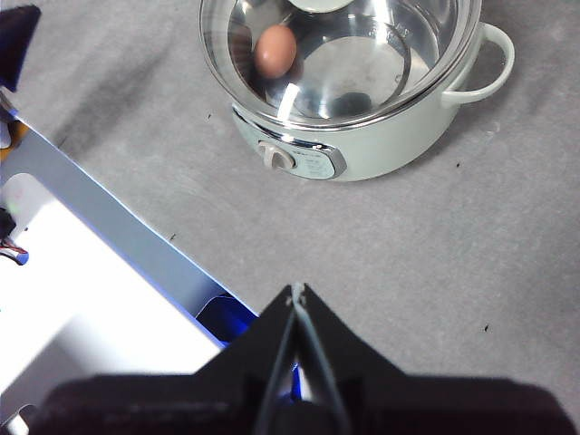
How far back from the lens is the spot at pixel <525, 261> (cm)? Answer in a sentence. The spot at pixel <525, 261> sits 39.4 centimeters from the camera.
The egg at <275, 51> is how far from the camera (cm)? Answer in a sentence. Seen from the camera, the egg at <275, 51> lies at a depth of 42.9 centimeters.
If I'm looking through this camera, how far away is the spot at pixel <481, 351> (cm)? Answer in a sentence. In this image, the depth of the spot at pixel <481, 351> is roughly 38.3 centimeters.
